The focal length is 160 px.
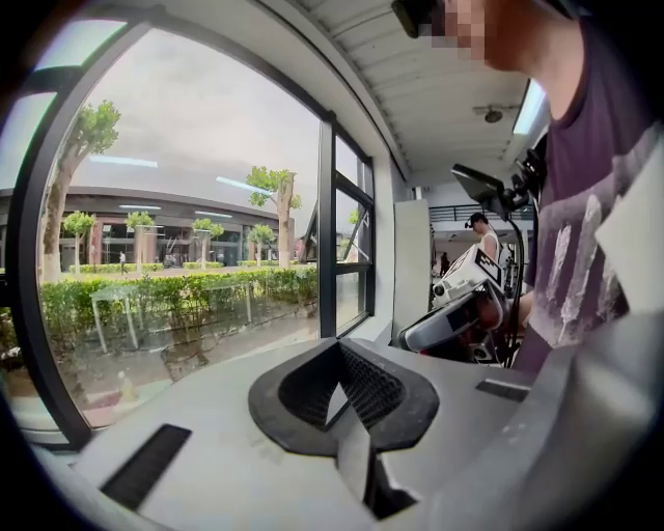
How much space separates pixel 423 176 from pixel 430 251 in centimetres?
166.2

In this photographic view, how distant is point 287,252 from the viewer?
0.994m

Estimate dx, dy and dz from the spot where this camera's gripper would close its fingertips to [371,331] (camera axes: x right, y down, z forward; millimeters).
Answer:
(332, 573, 1291)

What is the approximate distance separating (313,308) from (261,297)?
427mm

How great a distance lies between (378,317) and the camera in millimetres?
1741

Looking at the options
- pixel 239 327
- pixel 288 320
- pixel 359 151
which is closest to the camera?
pixel 239 327

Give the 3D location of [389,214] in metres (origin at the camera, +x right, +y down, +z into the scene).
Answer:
(0.590, -0.568, 1.634)

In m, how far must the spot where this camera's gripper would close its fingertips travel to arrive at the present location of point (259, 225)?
0.902

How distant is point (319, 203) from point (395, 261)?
3.416 ft

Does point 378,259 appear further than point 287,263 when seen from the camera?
Yes

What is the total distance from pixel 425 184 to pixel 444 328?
291.0 centimetres

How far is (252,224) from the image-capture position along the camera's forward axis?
806 millimetres

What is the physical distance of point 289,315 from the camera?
1001mm

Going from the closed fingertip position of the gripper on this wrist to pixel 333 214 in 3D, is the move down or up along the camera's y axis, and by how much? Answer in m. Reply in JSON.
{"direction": "up", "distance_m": 0.415}

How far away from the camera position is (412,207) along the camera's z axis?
59.67 inches

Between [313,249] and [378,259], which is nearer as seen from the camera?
[313,249]

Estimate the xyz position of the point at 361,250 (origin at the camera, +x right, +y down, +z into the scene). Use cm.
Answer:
(27.6, -16.2, 167.1)

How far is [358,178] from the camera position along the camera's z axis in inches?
63.29

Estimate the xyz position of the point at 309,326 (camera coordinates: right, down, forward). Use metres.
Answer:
(-0.199, 0.460, 1.129)

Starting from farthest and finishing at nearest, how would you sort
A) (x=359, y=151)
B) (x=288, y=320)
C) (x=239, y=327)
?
1. (x=359, y=151)
2. (x=288, y=320)
3. (x=239, y=327)

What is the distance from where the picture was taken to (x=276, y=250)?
0.931m

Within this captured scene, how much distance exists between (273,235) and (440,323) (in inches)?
37.17

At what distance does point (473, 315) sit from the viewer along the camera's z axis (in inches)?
5.58

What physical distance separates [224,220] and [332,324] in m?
0.960

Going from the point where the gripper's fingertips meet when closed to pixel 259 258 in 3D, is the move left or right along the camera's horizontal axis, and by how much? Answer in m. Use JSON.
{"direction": "left", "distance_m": 0.447}

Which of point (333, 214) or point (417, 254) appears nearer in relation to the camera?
point (333, 214)

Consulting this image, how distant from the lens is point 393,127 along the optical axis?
1.388m
